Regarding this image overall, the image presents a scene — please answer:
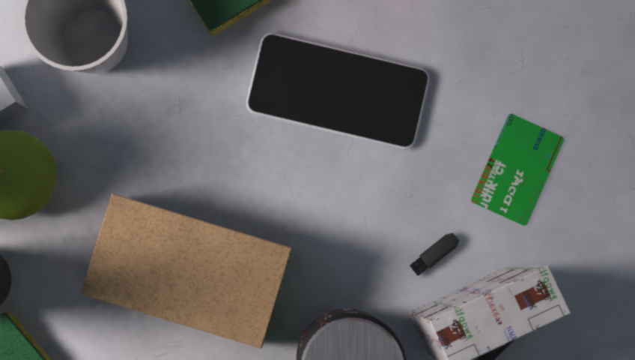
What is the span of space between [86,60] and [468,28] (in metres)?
0.337

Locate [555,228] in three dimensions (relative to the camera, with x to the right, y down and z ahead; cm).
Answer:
(20.9, 4.2, 114.0)

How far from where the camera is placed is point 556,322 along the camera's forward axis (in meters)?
1.134

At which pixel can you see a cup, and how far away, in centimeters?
(76, 33), 114.0 centimeters

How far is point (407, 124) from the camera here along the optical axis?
44.70 inches

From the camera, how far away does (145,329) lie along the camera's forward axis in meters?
1.128

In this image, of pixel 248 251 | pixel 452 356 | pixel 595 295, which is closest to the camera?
pixel 452 356

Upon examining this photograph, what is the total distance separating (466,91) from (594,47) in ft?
0.397

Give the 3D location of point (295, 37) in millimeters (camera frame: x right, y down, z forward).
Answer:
(-19, -124, 1140)

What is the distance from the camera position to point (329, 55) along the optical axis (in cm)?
113.8

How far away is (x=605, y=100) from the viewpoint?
1.148m

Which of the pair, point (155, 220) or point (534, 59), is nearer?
point (155, 220)

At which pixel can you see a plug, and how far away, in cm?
(435,253), 112.6 cm

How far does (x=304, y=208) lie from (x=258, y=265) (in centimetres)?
9.4

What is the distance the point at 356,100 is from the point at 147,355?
0.942ft

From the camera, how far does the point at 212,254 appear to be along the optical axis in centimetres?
106.3

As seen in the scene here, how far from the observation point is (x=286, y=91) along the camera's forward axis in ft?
3.725

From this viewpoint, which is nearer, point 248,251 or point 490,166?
point 248,251

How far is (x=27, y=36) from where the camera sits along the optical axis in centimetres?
103.9
